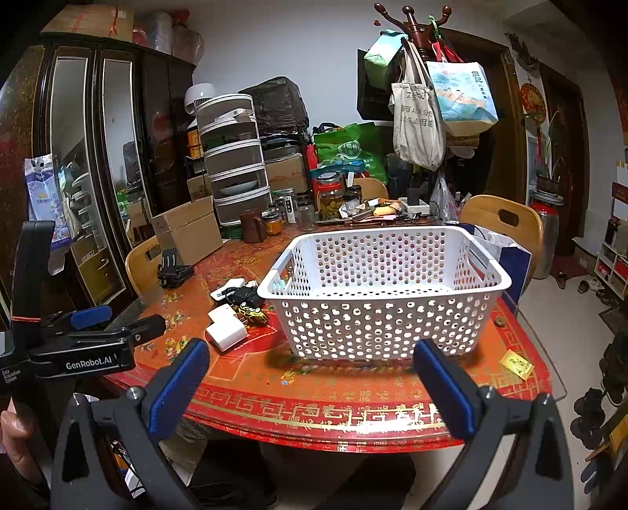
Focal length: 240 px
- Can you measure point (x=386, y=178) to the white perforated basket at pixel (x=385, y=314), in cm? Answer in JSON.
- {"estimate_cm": 129.6}
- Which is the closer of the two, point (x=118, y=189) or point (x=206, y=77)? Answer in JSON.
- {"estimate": "point (x=206, y=77)"}
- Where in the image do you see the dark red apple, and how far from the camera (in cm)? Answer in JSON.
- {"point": null, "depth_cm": null}
